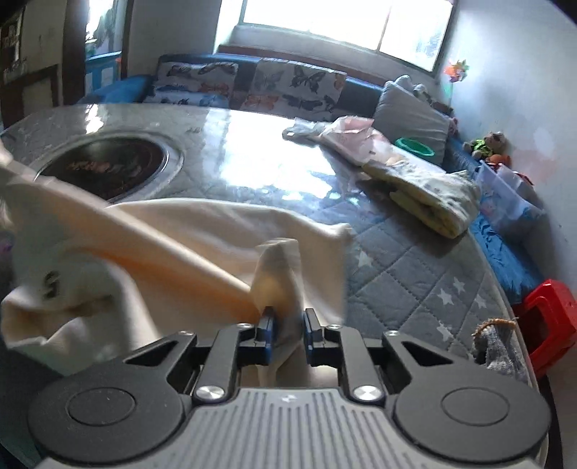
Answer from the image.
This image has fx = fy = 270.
d(the surface at 515,219, the surface at 408,315)	134 centimeters
shallower of the surface at 249,47 and the surface at 164,197	The surface at 164,197
camera depth of the surface at 146,93	148 centimeters
depth of the surface at 408,315	24 centimeters
depth reading for the surface at 515,219	103 centimeters
viewer distance to the surface at 420,301	25 centimeters
camera-to-surface at 458,156 distance	157 centimeters
3D distance between the surface at 146,93 and the surface at 249,47	91 centimeters
